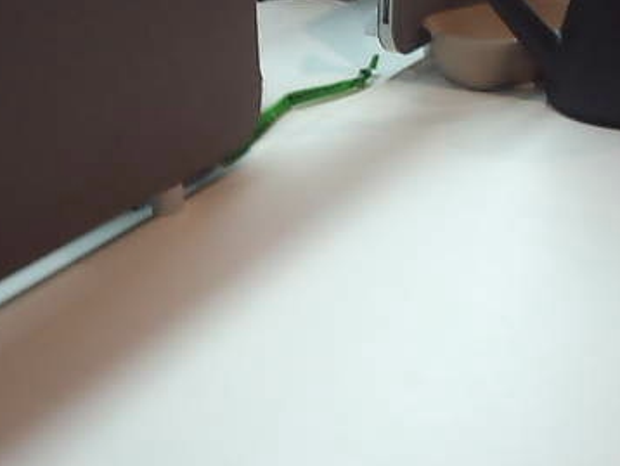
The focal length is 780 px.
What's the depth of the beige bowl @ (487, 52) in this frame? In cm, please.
About 71.8 centimeters.
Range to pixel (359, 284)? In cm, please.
About 46.8 centimeters.
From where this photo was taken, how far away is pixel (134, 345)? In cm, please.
About 42.4 centimeters.
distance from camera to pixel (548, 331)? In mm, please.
About 426 millimeters.
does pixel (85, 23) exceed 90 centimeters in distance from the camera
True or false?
False.
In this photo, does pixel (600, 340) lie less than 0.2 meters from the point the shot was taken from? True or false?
False.
